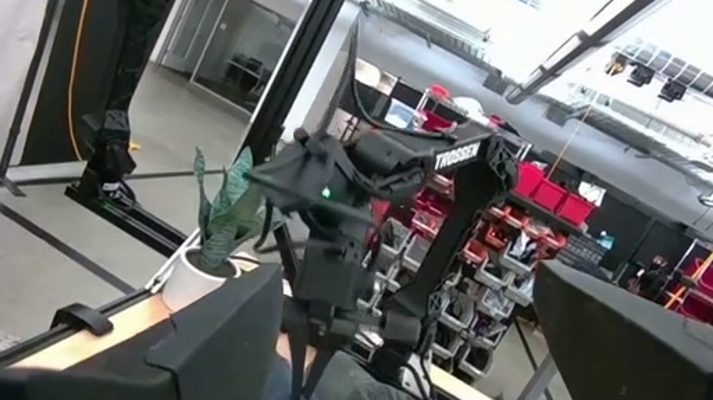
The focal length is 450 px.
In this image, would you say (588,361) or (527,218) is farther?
(527,218)

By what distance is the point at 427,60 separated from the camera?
4932mm

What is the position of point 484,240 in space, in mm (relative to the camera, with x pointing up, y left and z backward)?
(-211, -659, -2308)

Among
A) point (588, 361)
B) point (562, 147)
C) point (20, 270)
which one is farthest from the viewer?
point (562, 147)

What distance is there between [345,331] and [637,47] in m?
4.29

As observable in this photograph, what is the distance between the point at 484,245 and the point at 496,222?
0.430 ft

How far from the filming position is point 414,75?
4964 millimetres

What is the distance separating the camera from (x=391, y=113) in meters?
2.98

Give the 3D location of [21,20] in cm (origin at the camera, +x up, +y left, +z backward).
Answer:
(85.8, 159.6, -214.6)

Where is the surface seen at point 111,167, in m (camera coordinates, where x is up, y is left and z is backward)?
(0.057, 0.424, -0.781)

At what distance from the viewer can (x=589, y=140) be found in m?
4.74

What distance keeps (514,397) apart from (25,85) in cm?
339.3

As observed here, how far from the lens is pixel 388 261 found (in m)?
2.51

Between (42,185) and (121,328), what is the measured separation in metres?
2.50

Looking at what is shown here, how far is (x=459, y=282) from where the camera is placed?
2.38m

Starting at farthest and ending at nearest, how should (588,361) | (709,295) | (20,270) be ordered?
(709,295), (20,270), (588,361)

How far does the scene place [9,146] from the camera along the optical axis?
2.40m

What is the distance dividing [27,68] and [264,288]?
9.322 feet

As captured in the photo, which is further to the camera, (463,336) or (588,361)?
(463,336)

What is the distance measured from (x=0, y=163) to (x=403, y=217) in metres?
2.19

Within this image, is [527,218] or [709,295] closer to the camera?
[527,218]

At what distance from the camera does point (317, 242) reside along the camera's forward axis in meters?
0.41

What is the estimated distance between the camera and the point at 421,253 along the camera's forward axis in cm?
243.7
